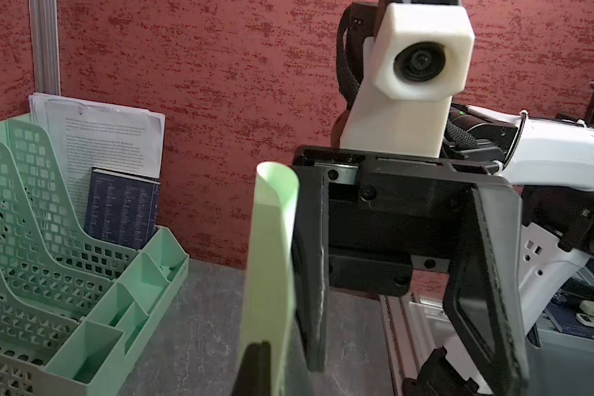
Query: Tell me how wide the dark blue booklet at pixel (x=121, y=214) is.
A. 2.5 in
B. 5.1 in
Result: B.
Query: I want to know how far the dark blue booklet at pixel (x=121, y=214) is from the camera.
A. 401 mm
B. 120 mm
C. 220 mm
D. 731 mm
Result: D.
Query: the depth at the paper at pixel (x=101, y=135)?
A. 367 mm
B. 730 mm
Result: B.
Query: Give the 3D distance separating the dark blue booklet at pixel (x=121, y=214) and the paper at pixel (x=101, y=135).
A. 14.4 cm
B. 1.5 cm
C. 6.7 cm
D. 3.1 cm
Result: A.
